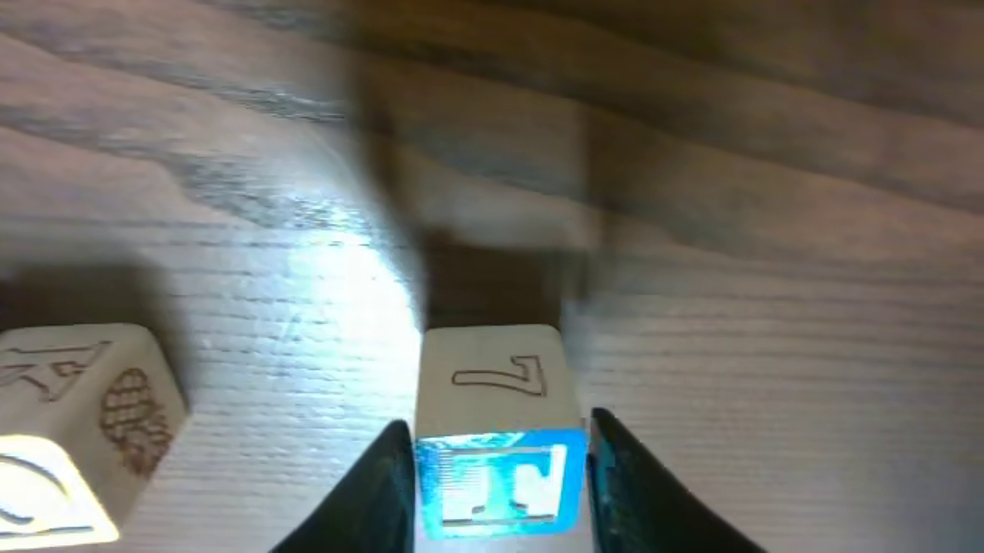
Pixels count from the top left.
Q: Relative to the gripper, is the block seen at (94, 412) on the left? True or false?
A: True
